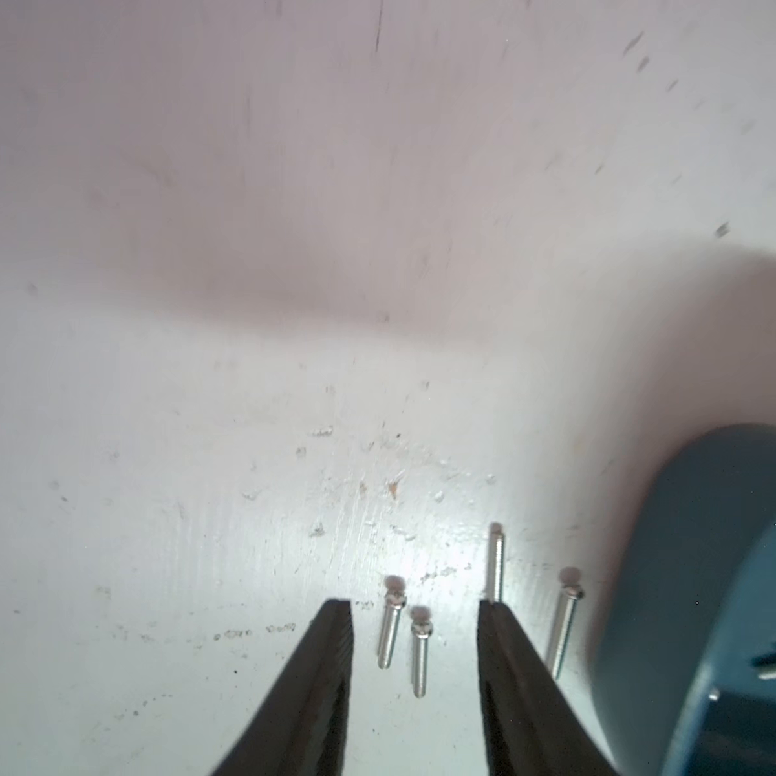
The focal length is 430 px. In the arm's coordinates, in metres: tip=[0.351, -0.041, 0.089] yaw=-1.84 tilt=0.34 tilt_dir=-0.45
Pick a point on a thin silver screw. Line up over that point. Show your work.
Thin silver screw: pixel (394, 599)
Spot straight below the gripper: (398, 484)
Error right in the image ≈ -0.002 m
Error up in the image ≈ -0.047 m
Image right, in the arm's axes = (cos(yaw), sin(yaw)) = (cos(-1.84), sin(-1.84)) = (-0.266, -0.964)
Image up, in the arm's axes = (-sin(yaw), cos(yaw)) = (0.964, -0.266)
Move = error right × image right + error up × image up = -0.002 × (-0.266, -0.964) + (-0.047) × (0.964, -0.266) = (-0.045, 0.014) m
New position = tip + move = (0.351, -0.041) + (-0.045, 0.014) = (0.306, -0.027) m
Distance to move = √((-0.045)² + 0.014²) = 0.047 m
Already lined up (within 0.02 m)? 0.047 ≥ 0.02, so no
